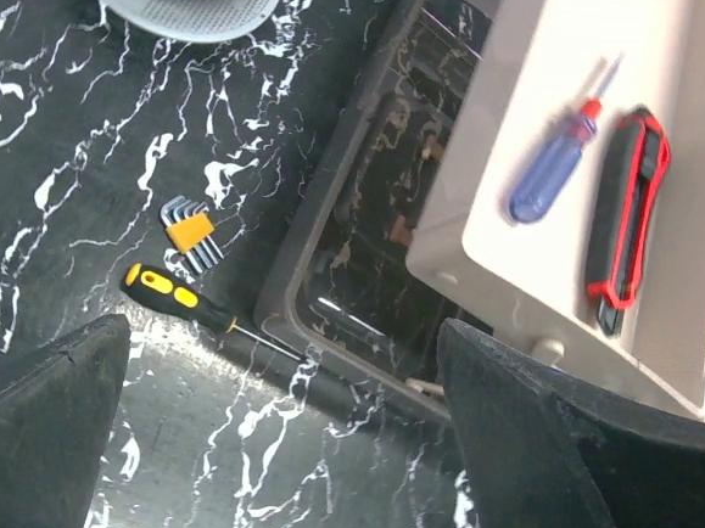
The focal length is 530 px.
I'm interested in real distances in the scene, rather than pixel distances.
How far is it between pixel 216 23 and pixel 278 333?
0.882 ft

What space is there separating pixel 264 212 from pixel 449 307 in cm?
20.2

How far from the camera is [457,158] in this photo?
26.8 centimetres

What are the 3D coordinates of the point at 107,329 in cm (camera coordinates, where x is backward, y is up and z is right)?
(-12.7, -1.7, -6.2)

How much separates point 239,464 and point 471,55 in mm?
483

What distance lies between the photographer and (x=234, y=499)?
1.235ft

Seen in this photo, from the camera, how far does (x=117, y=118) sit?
1.250 feet

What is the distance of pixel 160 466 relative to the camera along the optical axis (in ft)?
1.158

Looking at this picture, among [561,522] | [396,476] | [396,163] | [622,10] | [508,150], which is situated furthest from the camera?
[396,163]

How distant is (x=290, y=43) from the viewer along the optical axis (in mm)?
474

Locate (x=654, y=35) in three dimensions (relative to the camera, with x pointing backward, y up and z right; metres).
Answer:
(-0.398, 0.162, 0.212)

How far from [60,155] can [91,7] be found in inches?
4.91

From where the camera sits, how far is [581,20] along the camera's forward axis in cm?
35.4

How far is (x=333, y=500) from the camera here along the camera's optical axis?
0.416 m

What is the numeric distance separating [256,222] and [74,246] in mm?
140

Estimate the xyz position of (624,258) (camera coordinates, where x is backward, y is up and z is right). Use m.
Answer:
(-0.321, 0.003, 0.154)

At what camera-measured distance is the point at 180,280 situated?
14.54 inches

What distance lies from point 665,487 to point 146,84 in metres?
0.422

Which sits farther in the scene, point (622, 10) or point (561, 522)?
point (622, 10)

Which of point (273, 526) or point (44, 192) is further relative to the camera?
point (273, 526)

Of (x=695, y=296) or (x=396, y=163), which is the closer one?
(x=695, y=296)

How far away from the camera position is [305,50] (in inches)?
18.95

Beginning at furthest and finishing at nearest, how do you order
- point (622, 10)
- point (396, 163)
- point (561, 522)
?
point (396, 163), point (622, 10), point (561, 522)
